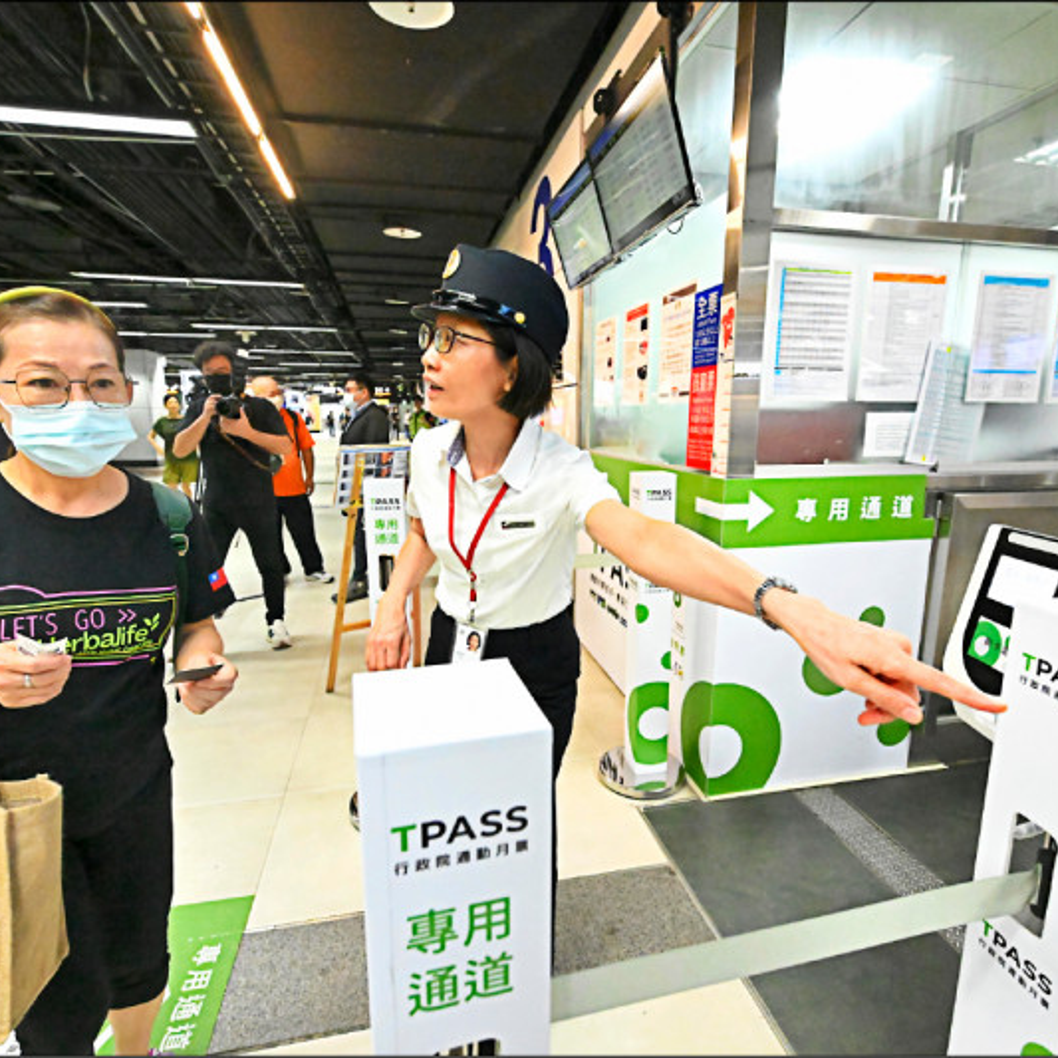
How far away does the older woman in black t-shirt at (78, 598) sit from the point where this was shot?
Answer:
0.957 m
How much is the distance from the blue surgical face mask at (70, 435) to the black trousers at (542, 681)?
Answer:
0.806 m
